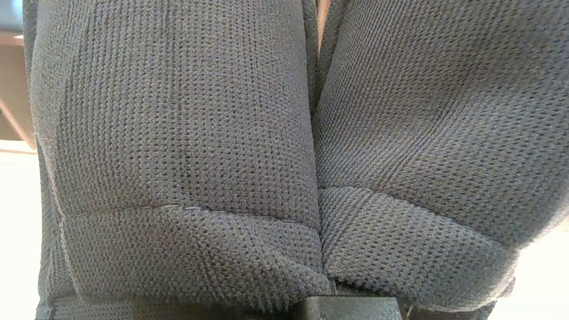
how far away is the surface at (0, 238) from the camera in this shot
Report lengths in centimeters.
76.3 centimeters.

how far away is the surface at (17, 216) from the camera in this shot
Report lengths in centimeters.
80.7 centimeters.

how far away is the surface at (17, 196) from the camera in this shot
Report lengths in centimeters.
84.6 centimeters.

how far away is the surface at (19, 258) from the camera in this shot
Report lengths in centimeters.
73.6 centimeters.

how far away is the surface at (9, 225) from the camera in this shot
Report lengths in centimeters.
78.9 centimeters.

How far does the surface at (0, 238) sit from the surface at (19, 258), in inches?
3.5 inches.

